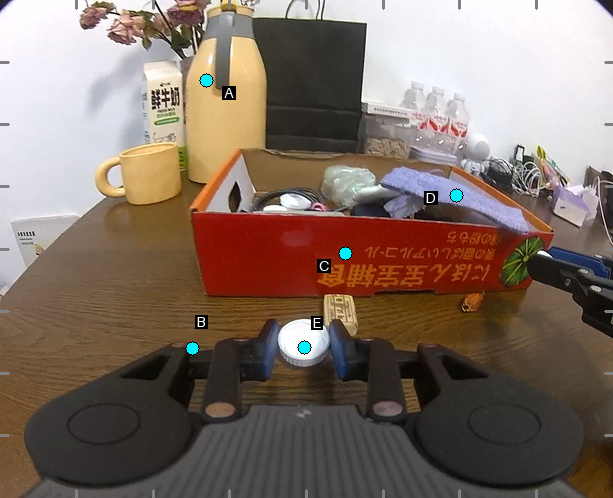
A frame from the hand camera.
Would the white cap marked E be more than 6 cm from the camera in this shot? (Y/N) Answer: Y.
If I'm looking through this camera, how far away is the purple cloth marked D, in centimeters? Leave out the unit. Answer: 22.4
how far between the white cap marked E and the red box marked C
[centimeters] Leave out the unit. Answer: 8.4
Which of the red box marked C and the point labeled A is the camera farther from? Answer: point labeled A
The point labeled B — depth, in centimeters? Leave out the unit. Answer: 17.0
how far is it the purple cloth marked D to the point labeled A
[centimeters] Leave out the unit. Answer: 37.4
